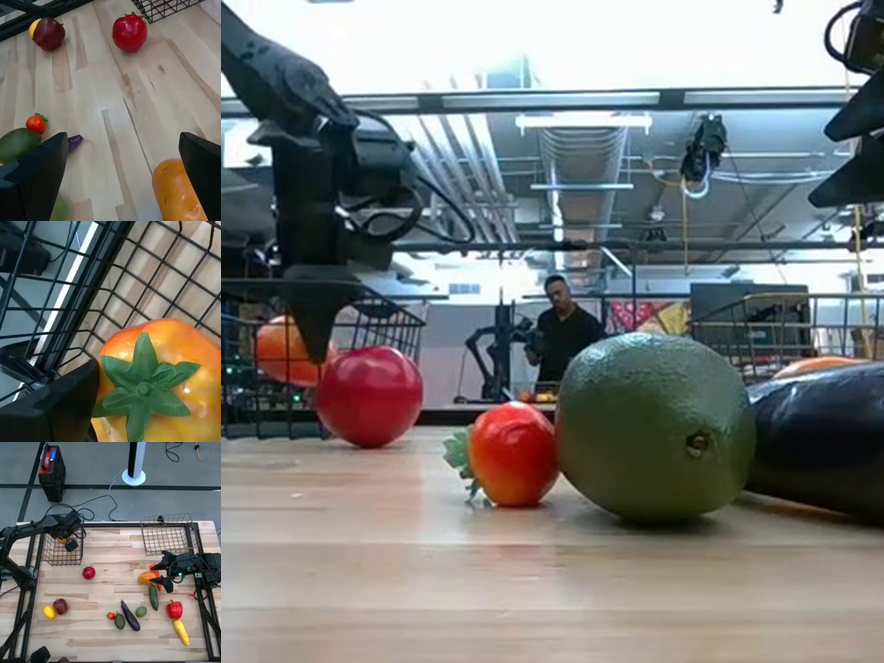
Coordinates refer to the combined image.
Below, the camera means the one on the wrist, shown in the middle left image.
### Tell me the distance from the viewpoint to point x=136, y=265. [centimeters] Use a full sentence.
From the viewpoint of this photo, point x=136, y=265 is 18.9 cm away.

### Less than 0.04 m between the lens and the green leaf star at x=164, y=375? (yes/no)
No

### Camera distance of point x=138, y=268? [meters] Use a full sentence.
Point x=138, y=268 appears at a camera distance of 0.188 m.

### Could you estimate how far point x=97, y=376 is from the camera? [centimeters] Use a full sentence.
The depth of point x=97, y=376 is 10.4 cm.

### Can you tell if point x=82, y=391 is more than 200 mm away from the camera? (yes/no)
No

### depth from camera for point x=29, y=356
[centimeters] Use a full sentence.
From where the picture was taken, point x=29, y=356 is about 25.5 cm away.

